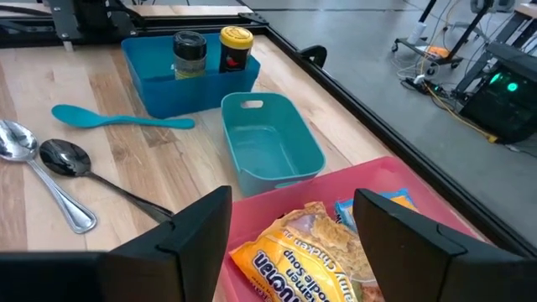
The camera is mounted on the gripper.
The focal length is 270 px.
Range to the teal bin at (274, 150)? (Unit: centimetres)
The depth is 40.2cm.

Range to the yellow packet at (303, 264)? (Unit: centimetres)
The depth is 24.9cm.

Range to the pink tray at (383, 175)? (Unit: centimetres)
The depth is 35.1cm.

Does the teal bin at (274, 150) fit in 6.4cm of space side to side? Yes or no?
No.

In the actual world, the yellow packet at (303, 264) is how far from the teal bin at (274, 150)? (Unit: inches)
Around 7.4in.

